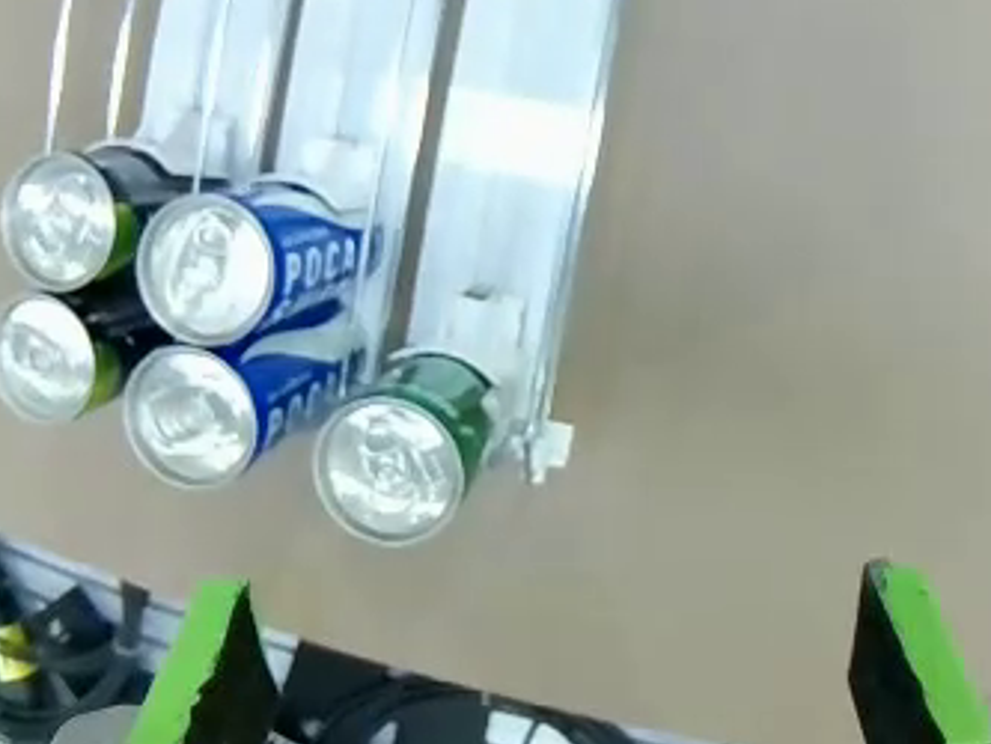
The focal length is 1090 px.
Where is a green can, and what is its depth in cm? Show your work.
Pixel: (400, 450)
Edges: (340, 405), (467, 482)
Apparent size = sqrt((467 - 340)^2 + (482 - 405)^2) = 149 px
Real size ≈ 4.9 cm
Distance = focal length * real size / apparent size = 1090 * 4.9 / 149 = 35.8 cm
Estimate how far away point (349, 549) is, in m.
0.510
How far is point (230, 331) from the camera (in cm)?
35.2
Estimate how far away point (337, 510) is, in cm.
35.5
